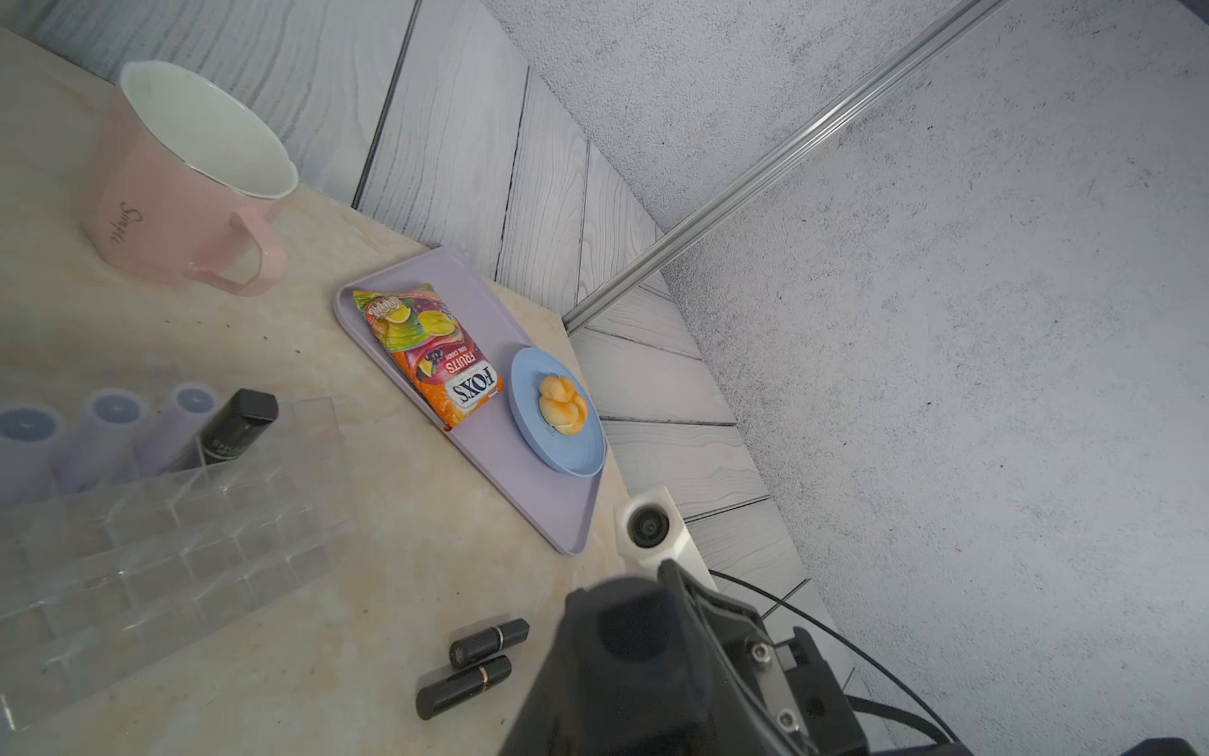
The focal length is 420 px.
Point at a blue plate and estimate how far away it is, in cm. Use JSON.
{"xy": [573, 455], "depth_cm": 60.5}
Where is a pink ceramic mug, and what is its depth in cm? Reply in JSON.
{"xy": [195, 171], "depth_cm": 23.0}
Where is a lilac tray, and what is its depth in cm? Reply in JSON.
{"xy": [551, 497], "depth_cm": 54.4}
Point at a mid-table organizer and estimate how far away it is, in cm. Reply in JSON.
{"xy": [136, 562], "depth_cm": 22.0}
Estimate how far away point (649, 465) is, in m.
0.79
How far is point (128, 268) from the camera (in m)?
0.27
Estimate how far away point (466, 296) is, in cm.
57.6
